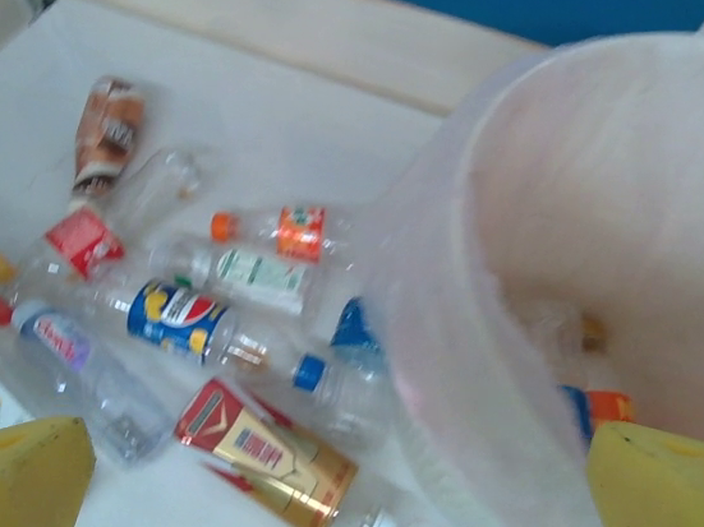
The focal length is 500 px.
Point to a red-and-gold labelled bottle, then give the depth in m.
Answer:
(261, 448), 0.372 m

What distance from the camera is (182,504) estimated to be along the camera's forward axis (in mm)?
399

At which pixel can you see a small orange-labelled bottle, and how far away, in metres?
[298, 229], 0.472 metres

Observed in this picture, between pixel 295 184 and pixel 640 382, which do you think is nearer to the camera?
pixel 640 382

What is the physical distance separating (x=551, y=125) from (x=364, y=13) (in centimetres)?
34.9

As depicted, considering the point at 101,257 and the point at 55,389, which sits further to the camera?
the point at 101,257

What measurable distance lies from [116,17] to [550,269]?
2.161 ft

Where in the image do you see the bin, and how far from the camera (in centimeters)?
(431, 317), 18.5 centimeters

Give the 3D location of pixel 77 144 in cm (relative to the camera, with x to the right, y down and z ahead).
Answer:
(-29.4, -12.7, 52.3)

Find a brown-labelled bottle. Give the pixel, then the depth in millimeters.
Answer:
(109, 130), 522 millimeters

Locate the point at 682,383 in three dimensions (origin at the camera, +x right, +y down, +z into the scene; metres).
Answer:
(0.262, 0.095, 0.405)

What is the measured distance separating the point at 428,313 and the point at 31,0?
82.6cm

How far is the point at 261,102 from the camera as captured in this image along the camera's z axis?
24.55 inches

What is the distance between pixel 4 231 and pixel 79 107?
0.184 m

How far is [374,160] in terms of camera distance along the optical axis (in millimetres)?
591

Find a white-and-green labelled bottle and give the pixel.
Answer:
(247, 276)

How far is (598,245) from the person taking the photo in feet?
1.298

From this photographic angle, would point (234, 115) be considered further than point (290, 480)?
Yes

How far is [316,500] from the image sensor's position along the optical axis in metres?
0.359

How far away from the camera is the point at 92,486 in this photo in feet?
1.314

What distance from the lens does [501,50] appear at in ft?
1.752

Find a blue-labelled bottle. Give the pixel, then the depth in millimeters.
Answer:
(175, 317), 421 millimeters

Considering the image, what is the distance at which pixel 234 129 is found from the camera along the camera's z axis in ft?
1.970
